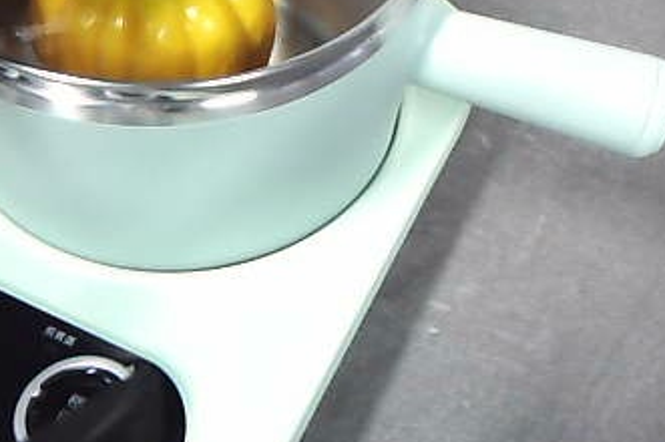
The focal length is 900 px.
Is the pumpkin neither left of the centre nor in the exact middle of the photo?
No.

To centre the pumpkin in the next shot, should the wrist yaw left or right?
Left.

